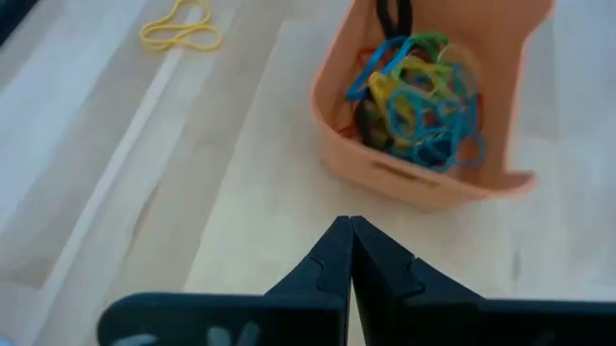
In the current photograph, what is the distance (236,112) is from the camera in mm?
273

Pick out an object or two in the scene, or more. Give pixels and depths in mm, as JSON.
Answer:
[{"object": "orange bin", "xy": [339, 107], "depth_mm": 269}]

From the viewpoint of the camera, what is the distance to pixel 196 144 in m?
0.259

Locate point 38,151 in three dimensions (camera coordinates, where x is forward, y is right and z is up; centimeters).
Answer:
(24.8, -22.0, 2.0)

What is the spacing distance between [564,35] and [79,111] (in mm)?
487

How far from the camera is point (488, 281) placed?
9.09 inches

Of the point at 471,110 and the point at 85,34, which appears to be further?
the point at 85,34

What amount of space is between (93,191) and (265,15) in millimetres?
229

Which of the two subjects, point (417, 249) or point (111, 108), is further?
point (111, 108)

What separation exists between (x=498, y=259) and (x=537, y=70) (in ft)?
0.676

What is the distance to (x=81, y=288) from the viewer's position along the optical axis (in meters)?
0.213

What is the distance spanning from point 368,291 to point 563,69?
0.365 m

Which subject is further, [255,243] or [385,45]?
[385,45]

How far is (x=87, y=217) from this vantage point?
23.1 centimetres

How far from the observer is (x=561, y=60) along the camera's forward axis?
31.9 centimetres

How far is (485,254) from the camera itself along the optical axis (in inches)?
9.40

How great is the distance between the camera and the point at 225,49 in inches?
11.77

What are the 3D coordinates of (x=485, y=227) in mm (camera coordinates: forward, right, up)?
(247, 139, -40)
